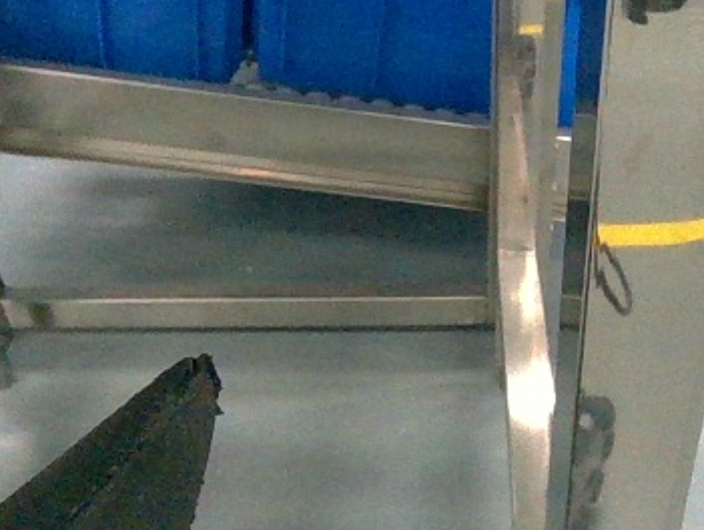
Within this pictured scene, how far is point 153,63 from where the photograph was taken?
0.892 meters

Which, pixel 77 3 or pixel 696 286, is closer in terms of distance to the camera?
pixel 696 286

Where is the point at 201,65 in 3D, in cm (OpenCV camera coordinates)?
(-16.2, -21.8, 88.6)

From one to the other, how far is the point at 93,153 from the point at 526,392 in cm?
55.4

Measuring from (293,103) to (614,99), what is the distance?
70.4 cm

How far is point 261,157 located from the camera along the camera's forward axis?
2.946 ft

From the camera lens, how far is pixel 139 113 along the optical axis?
87.9 centimetres

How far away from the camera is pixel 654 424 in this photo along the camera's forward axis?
0.226m

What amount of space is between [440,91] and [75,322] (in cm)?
50.7

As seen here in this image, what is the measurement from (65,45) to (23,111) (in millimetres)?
83

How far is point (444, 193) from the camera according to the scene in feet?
2.950

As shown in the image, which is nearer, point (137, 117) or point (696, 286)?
point (696, 286)

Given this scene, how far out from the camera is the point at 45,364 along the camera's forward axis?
1.003m

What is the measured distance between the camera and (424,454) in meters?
0.843

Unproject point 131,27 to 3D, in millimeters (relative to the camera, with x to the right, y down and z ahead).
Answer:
(-232, -253, 867)

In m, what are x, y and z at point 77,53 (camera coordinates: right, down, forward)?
(-0.294, -0.230, 0.893)

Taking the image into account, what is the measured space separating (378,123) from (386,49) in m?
0.083

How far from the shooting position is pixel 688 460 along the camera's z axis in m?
0.238

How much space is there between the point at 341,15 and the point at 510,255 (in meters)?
0.310

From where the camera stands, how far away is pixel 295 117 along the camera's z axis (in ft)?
2.825
